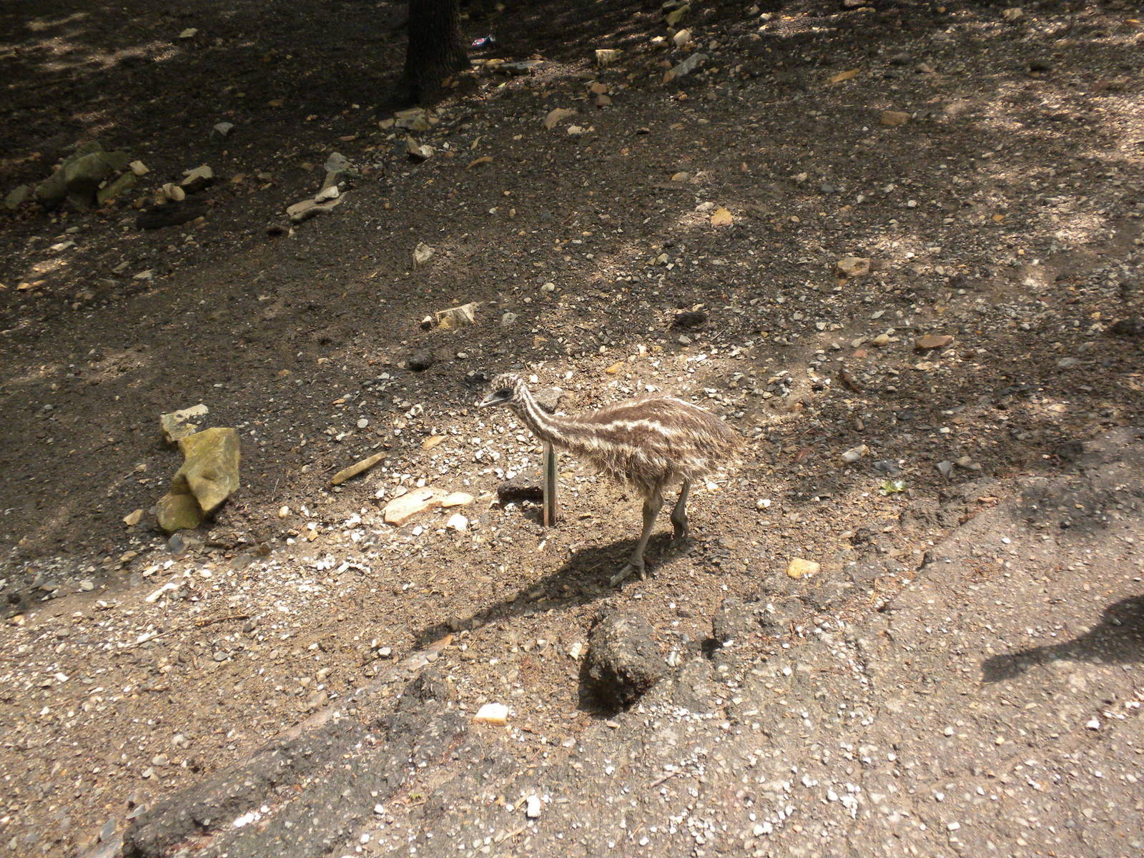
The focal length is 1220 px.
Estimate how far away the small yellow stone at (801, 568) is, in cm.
242.6
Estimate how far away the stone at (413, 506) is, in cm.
261.5
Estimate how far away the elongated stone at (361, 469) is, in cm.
273.1
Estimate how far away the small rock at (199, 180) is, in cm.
424.4
